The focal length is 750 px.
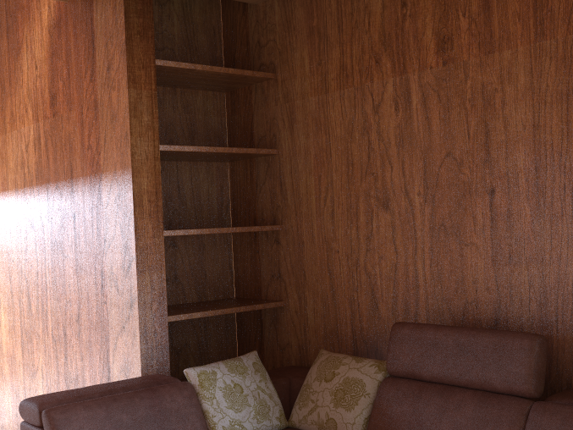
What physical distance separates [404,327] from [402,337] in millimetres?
41

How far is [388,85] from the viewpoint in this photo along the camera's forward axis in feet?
10.5

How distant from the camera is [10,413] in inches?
170

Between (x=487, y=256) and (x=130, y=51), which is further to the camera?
(x=130, y=51)

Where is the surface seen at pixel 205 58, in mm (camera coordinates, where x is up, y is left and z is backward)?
(831, 434, -3989)

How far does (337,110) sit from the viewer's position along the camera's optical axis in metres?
3.44

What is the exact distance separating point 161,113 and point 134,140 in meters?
0.62

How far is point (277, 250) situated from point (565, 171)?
1.56 metres

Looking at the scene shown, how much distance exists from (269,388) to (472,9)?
5.61ft

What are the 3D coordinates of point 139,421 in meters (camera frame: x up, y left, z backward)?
(-0.76, 0.54, -2.73)

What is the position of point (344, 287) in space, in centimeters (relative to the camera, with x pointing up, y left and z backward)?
(-33, -26, -343)

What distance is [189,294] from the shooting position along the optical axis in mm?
3856

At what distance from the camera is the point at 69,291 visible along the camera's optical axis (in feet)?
12.1

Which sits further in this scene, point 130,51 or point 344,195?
point 344,195

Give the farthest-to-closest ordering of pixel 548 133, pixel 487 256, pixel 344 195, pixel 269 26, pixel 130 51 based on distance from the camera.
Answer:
1. pixel 269 26
2. pixel 344 195
3. pixel 130 51
4. pixel 487 256
5. pixel 548 133

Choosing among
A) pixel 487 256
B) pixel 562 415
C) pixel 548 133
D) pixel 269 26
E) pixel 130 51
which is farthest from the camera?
pixel 269 26

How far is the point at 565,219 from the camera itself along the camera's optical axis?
2.64m

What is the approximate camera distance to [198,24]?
3.97 meters

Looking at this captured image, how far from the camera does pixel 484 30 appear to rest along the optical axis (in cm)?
286

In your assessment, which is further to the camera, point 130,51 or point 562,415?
point 130,51

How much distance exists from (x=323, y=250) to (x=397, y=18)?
1.09 m

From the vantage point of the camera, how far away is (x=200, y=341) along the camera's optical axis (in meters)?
3.89

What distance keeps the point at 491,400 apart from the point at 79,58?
236 centimetres
